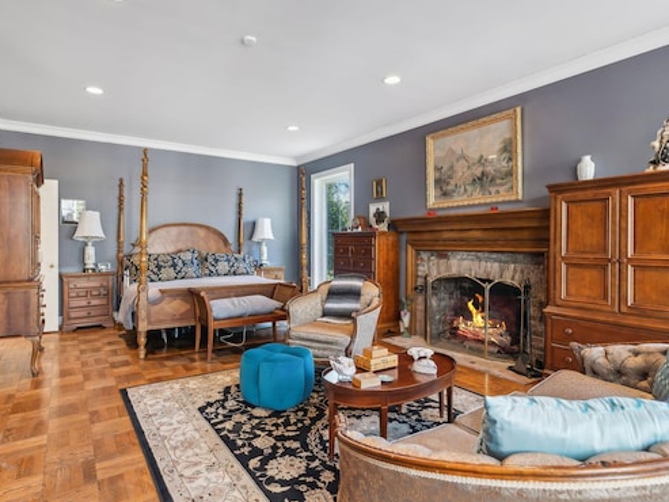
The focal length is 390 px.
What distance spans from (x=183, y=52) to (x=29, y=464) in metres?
3.02

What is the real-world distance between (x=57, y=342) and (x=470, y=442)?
4.76 metres

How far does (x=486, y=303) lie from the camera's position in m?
4.39

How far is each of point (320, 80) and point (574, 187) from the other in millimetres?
2377

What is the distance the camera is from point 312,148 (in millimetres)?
6572

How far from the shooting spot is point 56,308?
16.6 ft

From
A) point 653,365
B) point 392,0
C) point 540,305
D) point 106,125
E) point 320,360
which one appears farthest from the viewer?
point 106,125

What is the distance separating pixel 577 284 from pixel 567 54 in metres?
1.91

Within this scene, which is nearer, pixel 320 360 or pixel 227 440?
pixel 227 440

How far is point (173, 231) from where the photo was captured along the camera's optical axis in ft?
19.8

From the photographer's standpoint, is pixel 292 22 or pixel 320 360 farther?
pixel 320 360

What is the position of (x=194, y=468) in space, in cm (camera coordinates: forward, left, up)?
(206, 75, -116)

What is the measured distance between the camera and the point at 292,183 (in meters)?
7.37

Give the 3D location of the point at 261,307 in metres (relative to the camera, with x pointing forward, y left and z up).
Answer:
(4.38, 0.84, -0.63)

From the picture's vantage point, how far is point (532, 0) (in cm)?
263

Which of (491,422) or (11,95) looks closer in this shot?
(491,422)

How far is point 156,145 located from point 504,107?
4790 millimetres

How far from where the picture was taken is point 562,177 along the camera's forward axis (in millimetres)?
3709

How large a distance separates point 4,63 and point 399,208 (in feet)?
14.4

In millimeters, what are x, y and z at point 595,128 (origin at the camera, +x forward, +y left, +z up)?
(3477, -2177, 1037)

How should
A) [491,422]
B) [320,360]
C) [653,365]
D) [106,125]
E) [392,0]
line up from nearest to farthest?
[491,422], [653,365], [392,0], [320,360], [106,125]

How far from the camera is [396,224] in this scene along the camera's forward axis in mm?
5040

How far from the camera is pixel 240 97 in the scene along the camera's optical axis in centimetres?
412
